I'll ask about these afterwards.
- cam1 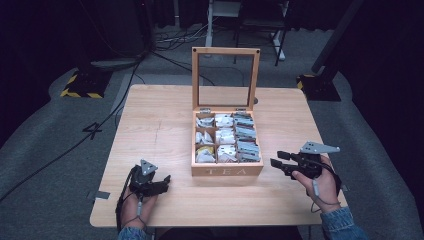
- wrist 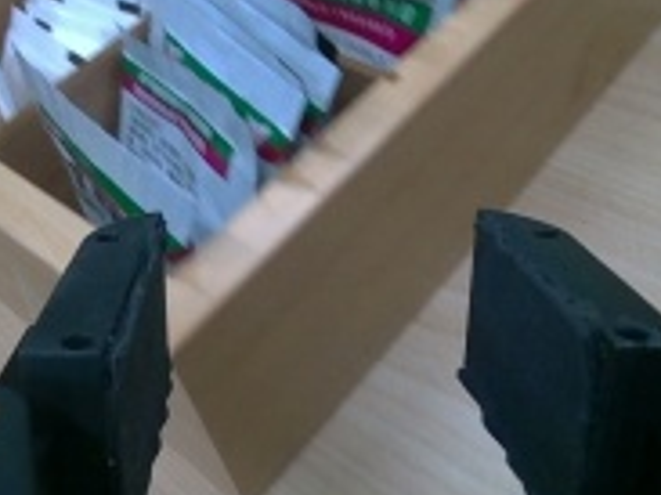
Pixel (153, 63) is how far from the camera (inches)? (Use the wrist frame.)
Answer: approximately 7.4 inches
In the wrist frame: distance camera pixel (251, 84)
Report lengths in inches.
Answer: approximately 6.4 inches
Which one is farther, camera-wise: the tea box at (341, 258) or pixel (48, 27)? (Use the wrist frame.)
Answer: pixel (48, 27)
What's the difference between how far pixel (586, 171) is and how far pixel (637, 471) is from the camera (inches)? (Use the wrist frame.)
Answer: approximately 6.8 inches
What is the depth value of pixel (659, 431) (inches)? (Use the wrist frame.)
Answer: approximately 3.0 inches
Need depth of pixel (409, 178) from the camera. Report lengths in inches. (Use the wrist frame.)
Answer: approximately 7.1 inches
